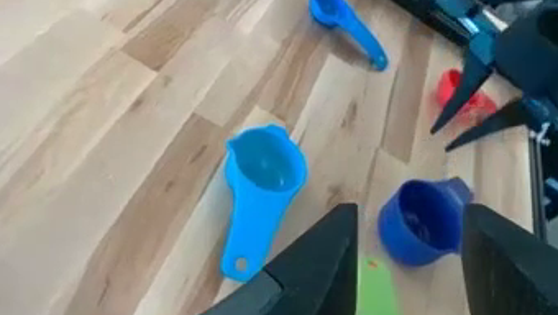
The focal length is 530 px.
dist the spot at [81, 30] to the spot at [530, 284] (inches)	19.0
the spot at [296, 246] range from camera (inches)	3.3
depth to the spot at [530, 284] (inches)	2.7
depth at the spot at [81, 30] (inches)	19.2
